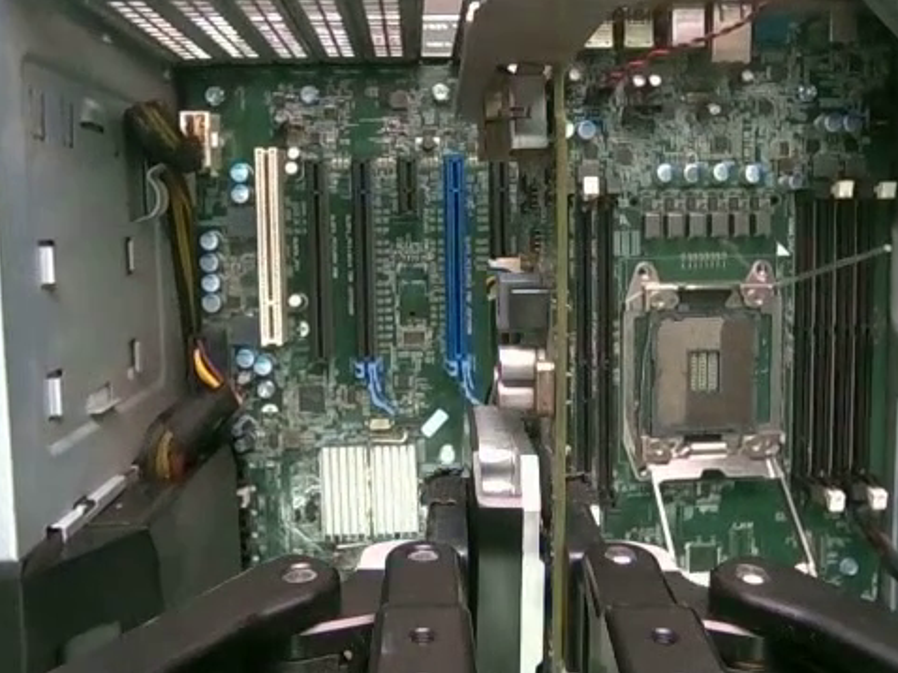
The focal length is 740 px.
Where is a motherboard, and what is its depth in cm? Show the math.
Location: (361, 230)
Endpoints: (203, 299), (881, 305)
Size in the image = sqrt((881 - 203)**2 + (305 - 299)**2) = 678 px
True size ~ 31.3 cm
Depth = focal length * true size / size in the image = 740 * 31.3 / 678 = 34.2 cm
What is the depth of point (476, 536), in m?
0.123
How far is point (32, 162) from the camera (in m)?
0.206
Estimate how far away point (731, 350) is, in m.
0.345
